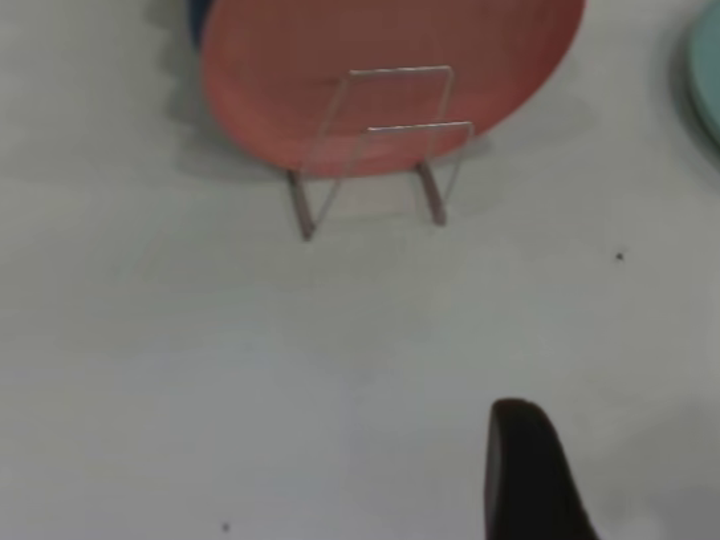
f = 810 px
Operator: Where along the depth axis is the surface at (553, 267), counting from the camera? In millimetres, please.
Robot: Approx. 500 millimetres
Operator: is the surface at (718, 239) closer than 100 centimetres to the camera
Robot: Yes
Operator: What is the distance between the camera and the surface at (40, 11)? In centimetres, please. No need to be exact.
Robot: Approx. 51 centimetres
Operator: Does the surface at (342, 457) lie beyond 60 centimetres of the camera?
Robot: No
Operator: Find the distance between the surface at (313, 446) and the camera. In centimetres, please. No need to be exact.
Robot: Approx. 42 centimetres
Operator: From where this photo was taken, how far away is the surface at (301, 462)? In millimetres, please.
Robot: Approx. 418 millimetres
